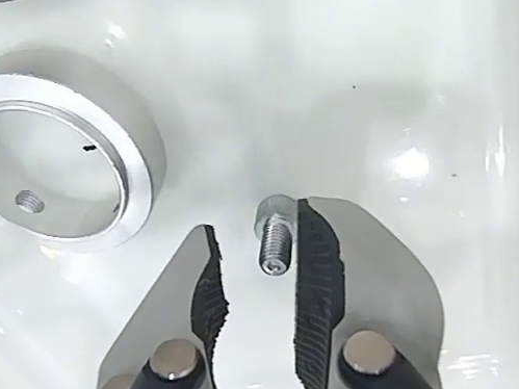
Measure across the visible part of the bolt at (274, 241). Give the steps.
Physical size ≈ 2.2 cm
Edges: (272, 276), (277, 195)
Size in the image = sqrt((277 - 272)^2 + (276 - 195)^2) = 81 px
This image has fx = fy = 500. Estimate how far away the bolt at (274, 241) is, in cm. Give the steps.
Distance = focal length * physical size / size in the image = 500 * 2.2 / 81 = 13.6 cm
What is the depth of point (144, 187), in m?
0.12
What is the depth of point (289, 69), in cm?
10.8
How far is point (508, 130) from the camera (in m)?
0.11
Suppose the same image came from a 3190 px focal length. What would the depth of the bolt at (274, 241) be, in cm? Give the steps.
Distance = focal length * physical size / size in the image = 3190 * 2.2 / 81 = 86.6 cm
